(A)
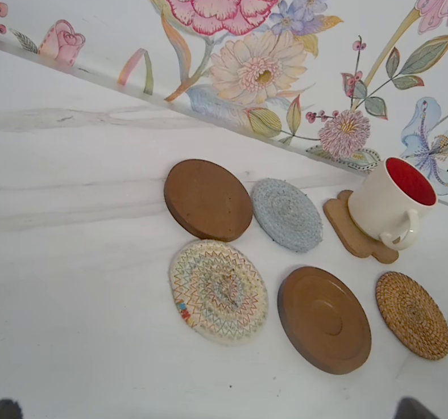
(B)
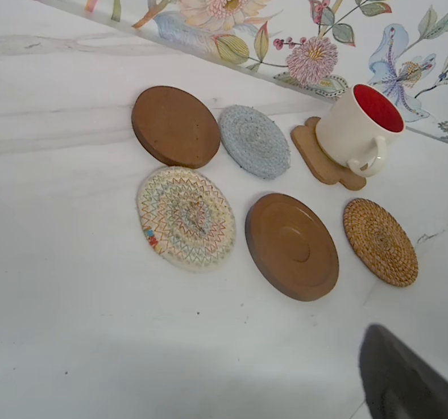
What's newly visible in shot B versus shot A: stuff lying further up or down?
down
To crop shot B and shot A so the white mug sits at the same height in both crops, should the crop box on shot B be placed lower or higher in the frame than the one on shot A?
higher
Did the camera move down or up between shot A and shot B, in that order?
down
